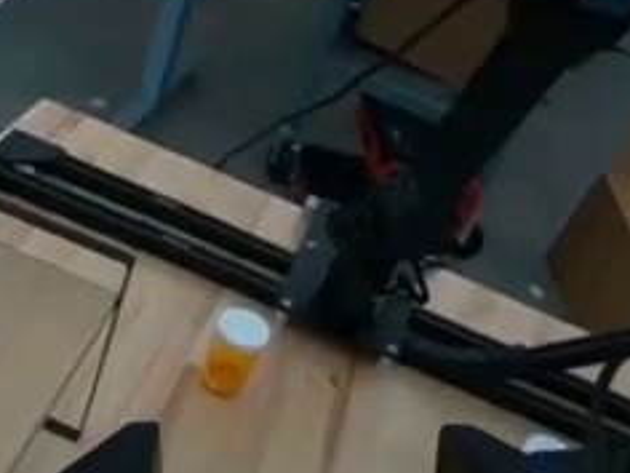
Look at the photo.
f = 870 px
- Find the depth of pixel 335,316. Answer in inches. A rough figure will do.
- about 33 in
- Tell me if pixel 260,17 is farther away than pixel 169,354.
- yes
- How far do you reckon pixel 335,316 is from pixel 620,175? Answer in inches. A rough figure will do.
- about 86 in
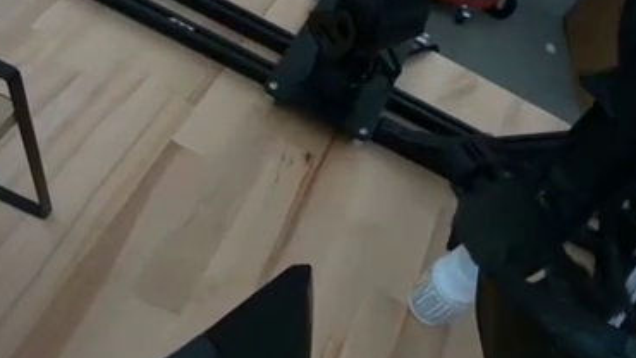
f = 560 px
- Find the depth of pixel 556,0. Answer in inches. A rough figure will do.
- about 98 in
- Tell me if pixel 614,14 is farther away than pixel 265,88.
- yes
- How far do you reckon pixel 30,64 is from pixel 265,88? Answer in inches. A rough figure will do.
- about 9 in
